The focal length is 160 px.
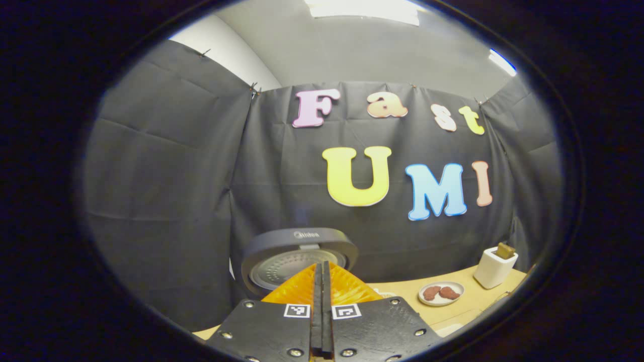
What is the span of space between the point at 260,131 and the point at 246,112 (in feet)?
0.978

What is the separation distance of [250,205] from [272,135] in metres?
0.508

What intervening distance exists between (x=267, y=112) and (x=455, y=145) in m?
1.314

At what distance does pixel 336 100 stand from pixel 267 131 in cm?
52.4

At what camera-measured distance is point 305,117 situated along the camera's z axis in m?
0.952

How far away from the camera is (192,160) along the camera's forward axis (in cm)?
62.9

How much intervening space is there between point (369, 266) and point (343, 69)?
10.231 feet

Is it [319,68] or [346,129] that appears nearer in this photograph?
[346,129]

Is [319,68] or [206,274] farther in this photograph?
[319,68]

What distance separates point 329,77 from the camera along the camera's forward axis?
241.9 centimetres

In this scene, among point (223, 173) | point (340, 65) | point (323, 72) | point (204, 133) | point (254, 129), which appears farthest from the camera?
point (323, 72)

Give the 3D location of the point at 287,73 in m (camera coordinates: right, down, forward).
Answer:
(-0.674, -2.396, 2.383)

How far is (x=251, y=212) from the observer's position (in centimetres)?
81.6

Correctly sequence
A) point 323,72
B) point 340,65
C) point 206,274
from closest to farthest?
1. point 206,274
2. point 340,65
3. point 323,72

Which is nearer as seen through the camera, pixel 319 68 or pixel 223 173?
pixel 223 173

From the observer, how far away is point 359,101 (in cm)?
93.2

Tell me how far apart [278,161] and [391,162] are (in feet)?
2.023

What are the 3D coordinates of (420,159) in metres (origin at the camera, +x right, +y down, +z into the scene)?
(0.536, -0.142, 0.750)

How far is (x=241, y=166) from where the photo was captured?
2.969 ft

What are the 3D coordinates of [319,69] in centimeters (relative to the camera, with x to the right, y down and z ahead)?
(-3.8, -232.7, 223.4)

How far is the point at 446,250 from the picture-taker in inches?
23.86

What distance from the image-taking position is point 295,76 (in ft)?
8.071

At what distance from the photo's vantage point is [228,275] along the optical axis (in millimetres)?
686
